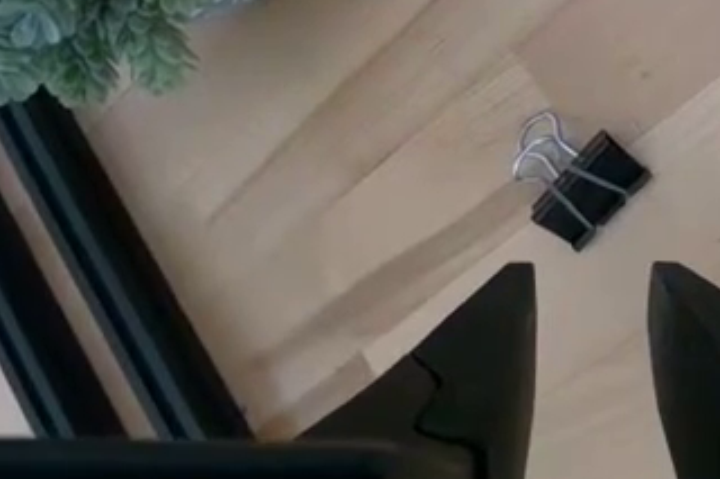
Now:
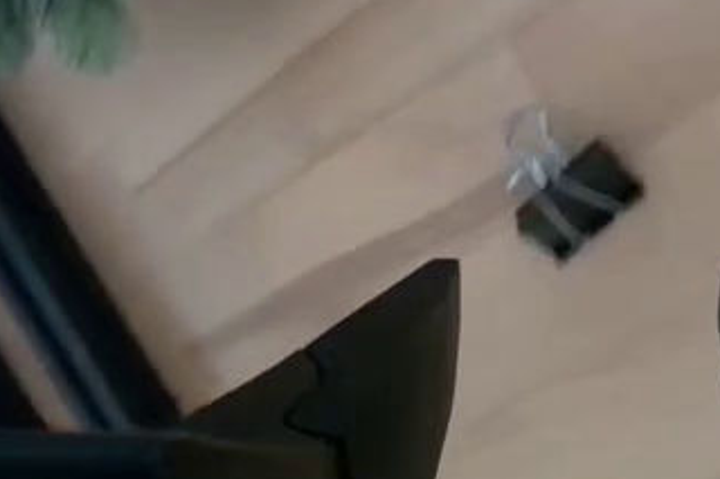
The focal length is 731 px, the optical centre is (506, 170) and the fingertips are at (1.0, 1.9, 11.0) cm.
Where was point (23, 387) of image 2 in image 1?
[114, 405]
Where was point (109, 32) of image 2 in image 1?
[171, 57]
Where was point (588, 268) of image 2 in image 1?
[602, 253]
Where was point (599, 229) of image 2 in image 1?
[611, 215]
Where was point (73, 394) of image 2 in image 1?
[155, 409]
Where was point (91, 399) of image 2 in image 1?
[170, 413]
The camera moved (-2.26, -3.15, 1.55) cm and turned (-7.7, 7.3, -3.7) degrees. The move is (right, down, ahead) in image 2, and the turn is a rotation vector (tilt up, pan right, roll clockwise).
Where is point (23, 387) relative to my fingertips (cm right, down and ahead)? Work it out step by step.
In image 1: (114, 405)
Lens distortion: small
With the camera's turn undone = (114, 405) rotated by (7.7, -7.3, 3.7) degrees = (-12, 285)
Shift in y = 285 - 387 = -102 px
Pixels from centre = 285 - 170 = 115 px
Depth = (focal length × move down - pixels from centre × move ahead) / shift = (731 × (-3.15) - 115 × 1.55) / (-102) = (-2302.65 - 178.25) / (-102) = -2480.9 / (-102) = 24.3 cm
Right of the camera ≈ -16.3 cm
Down from the camera ≈ 7.3 cm
From the fingertips = (right, down, depth) - fingertips = (-16.3, 7.3, 24.3) - (1.0, 1.9, 11.0) = (-17.3, 5.4, 13.3) cm
Between the fingers? no
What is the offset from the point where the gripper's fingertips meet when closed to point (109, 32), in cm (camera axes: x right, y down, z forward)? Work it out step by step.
In image 1: (171, 57)
Lens distortion: small
With the camera's turn undone = (171, 57) rotated by (7.7, -7.3, 3.7) degrees = (49, -86)
Shift in y = -86 - 32 = -118 px
Pixels from centre = -86 - 170 = -256 px
Depth = (focal length × move down - pixels from centre × move ahead) / shift = (731 × (-3.15) - (-256) × 1.55) / (-118) = (-2302.65 - (-396.8)) / (-118) = -1905.85 / (-118) = 16.2 cm
Right of the camera = (x - centre x) × depth / focal length = (109 - 506) × 16.2 / 731 = -8.8 cm
Down from the camera = (y - centre y) × depth / focal length = (32 - 170) × 16.2 / 731 = -3.1 cm
From the fingertips = (right, down, depth) - fingertips = (-8.8, -3.1, 16.2) - (1.0, 1.9, 11.0) = (-9.8, -5.0, 5.2) cm
Between the fingers? no
